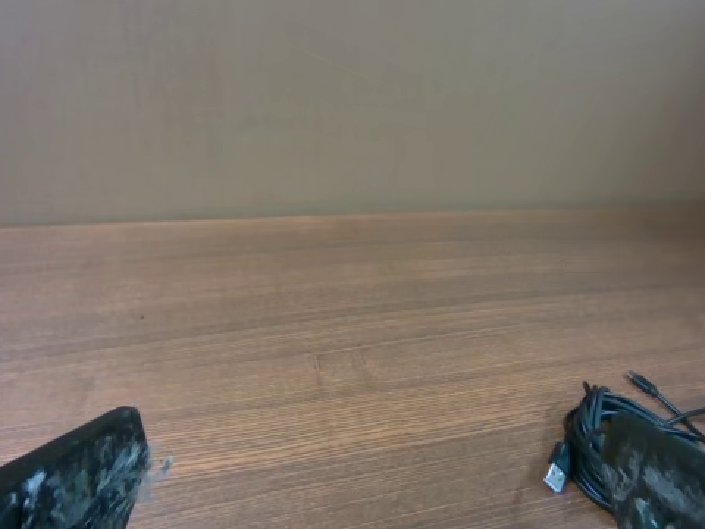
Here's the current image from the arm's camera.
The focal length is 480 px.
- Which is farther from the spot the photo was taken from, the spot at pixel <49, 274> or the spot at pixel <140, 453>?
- The spot at pixel <49, 274>
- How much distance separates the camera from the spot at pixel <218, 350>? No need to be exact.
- Approx. 0.39 m
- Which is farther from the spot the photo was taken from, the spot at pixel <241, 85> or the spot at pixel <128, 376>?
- The spot at pixel <241, 85>
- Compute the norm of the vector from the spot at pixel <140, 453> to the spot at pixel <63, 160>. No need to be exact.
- Approx. 0.57 m
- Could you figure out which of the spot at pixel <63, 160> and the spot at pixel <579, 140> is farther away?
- The spot at pixel <579, 140>
